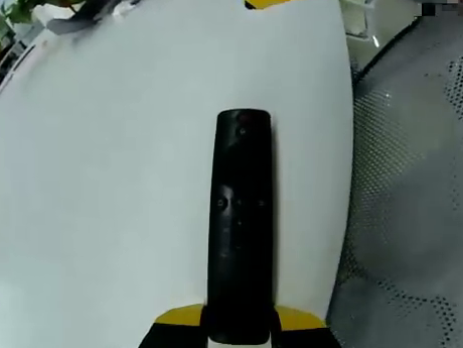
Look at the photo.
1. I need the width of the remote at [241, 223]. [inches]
1.4 in.
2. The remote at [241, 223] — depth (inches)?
4.5 in.
